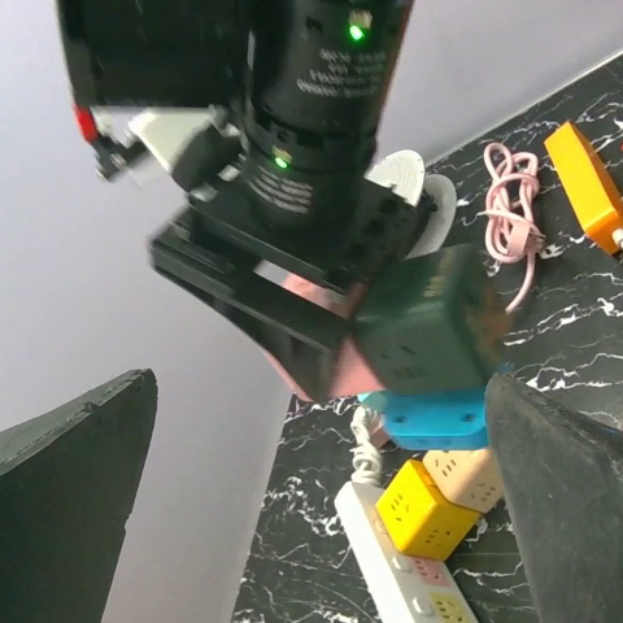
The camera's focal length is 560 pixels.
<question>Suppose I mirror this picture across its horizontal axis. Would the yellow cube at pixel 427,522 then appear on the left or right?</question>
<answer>right</answer>
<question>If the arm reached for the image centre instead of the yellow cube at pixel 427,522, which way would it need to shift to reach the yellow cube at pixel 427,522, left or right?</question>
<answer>right</answer>
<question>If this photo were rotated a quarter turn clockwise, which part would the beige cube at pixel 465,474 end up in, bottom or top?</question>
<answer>bottom</answer>
